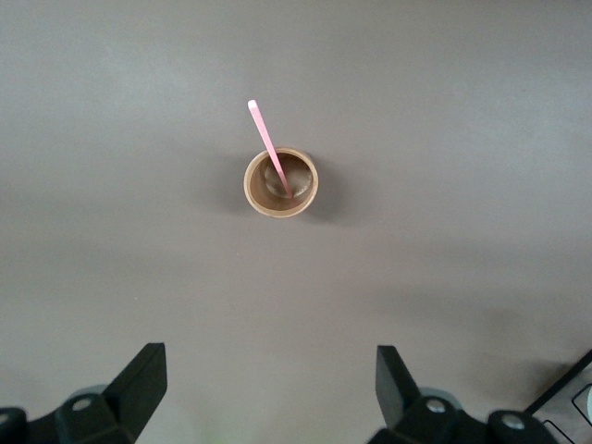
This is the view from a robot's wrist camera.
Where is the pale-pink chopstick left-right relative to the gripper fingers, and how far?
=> Looks like 2.6 centimetres left.
